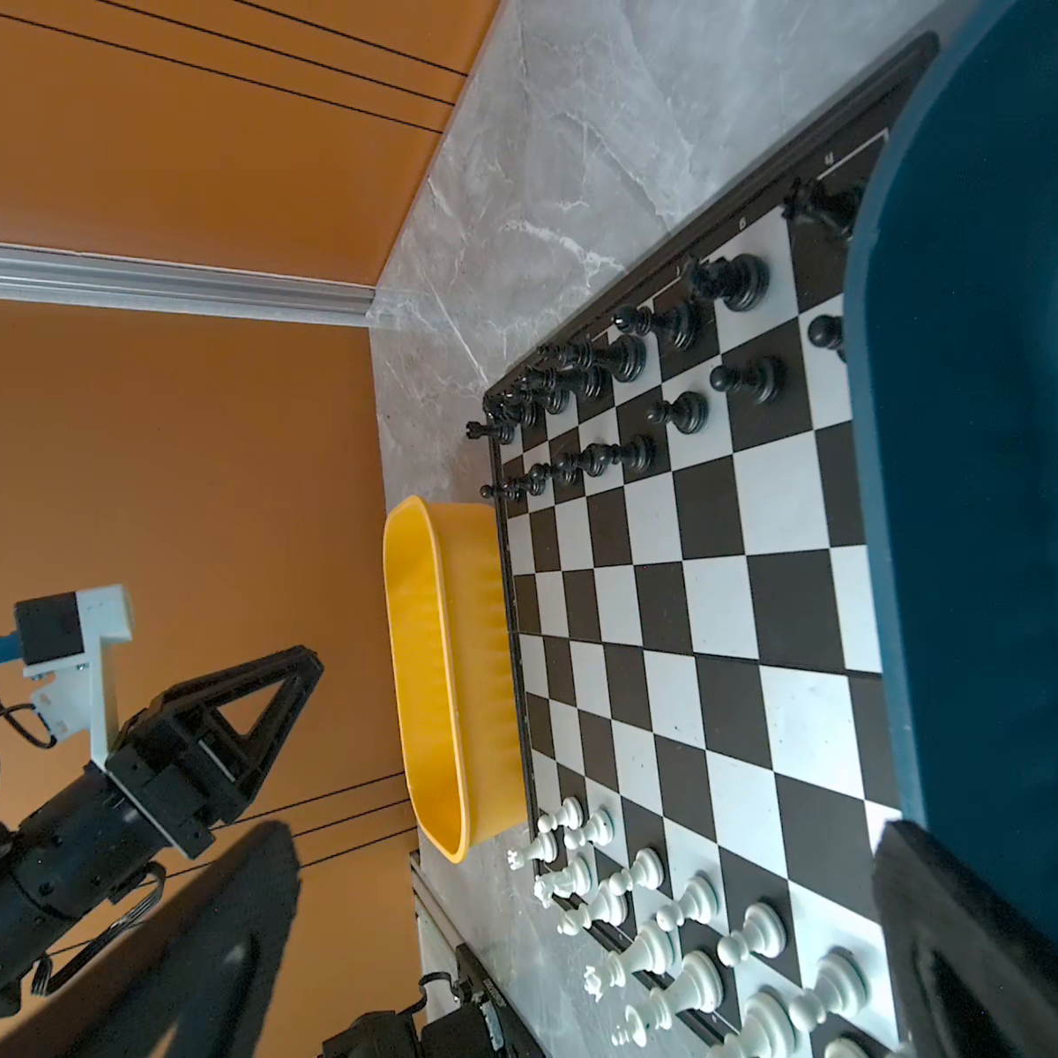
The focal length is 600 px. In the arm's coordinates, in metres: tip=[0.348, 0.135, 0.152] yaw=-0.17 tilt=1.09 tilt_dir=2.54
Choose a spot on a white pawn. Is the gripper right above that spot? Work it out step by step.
White pawn: pixel (763, 938)
Spot straight below the gripper: (972, 697)
Offset right in the picture ≈ -0.061 m
Offset up in the picture ≈ -0.102 m
Picture right, in the arm's axes = (cos(yaw), sin(yaw)) = (cos(-0.17), sin(-0.17)) = (0.986, -0.169)
Picture up, in the arm's axes = (-sin(yaw), cos(yaw)) = (0.169, 0.986)
Move = offset right · picture right + offset up · picture up = -0.061 · (0.986, -0.169) + (-0.102) · (0.169, 0.986) = (-0.077, -0.090) m
Target = tip + move = (0.348, 0.135) + (-0.077, -0.090) = (0.271, 0.045) m
Length of the move = √((-0.077)² + (-0.090)²) = 0.118 m
Lined up (within 0.02 m)? 0.118 ≥ 0.02, so no
